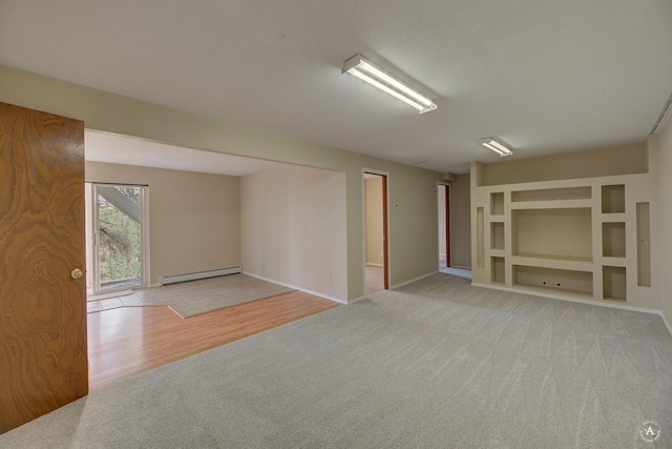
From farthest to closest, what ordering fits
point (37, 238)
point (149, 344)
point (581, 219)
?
point (581, 219), point (149, 344), point (37, 238)

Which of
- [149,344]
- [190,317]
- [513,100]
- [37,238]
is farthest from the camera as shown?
[190,317]

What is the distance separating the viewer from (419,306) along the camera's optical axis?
437 cm

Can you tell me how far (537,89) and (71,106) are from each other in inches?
153

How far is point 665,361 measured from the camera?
102 inches

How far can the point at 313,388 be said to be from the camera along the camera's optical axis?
2.30 metres

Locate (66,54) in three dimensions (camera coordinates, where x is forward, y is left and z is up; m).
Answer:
(1.83, 1.79, 1.13)

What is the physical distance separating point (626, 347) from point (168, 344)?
4997mm

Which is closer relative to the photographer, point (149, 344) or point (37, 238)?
point (37, 238)

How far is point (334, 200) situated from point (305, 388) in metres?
3.04

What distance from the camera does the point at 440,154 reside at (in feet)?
16.1

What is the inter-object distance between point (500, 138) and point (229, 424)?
4.57 metres

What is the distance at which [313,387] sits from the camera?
91.2 inches

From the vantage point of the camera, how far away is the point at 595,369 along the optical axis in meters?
2.49

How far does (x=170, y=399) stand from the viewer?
219 centimetres

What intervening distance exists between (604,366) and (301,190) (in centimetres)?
469

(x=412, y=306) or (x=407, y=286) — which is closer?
(x=412, y=306)

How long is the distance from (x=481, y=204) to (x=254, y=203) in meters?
5.14

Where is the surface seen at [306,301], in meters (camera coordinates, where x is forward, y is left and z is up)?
(4.78, 0.52, -1.33)

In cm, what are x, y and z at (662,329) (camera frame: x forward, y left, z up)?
(333, -395, -127)

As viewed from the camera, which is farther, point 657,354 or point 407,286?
point 407,286

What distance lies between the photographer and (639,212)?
13.1 ft

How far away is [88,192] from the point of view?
5.37m
